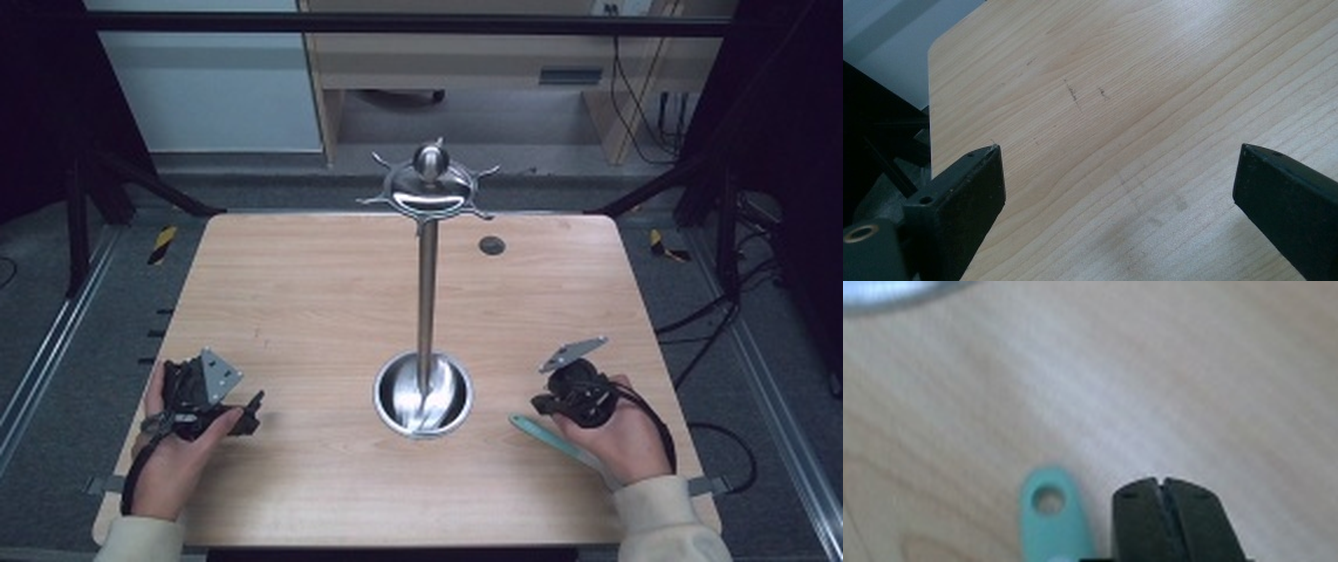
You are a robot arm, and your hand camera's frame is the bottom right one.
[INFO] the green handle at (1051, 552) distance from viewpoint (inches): 5.1
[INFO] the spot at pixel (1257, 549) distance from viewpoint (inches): 5.2
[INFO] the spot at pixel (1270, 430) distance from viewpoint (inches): 5.6
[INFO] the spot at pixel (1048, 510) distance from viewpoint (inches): 5.4
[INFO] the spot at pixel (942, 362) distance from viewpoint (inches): 6.1
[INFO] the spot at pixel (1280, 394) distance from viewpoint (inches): 5.8
